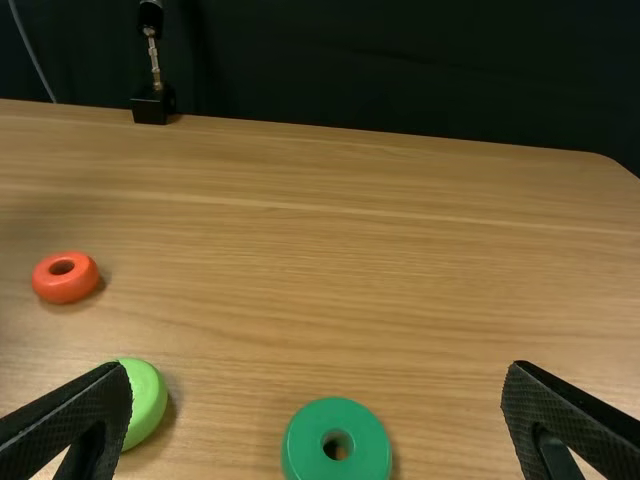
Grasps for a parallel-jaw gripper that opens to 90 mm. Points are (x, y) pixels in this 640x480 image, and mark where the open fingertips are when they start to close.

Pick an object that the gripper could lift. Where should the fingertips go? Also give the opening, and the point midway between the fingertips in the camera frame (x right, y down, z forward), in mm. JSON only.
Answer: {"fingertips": [[19, 301], [113, 268]], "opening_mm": 65, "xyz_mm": [-186, 33, 293]}

